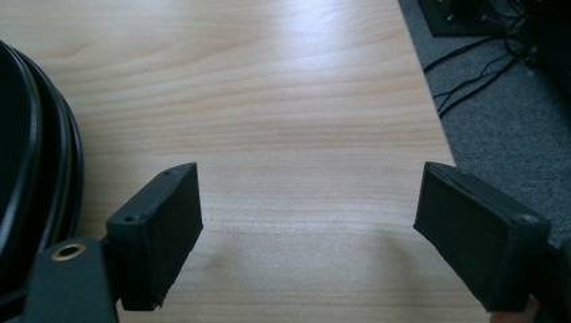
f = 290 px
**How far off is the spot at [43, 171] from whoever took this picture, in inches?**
3.5 in

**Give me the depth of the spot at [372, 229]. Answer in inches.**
4.6 in

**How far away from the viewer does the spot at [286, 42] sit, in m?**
0.178 m

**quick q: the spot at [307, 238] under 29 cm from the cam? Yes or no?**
yes

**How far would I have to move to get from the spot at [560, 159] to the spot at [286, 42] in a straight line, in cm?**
110.0 cm

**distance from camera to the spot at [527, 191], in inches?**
33.0 in

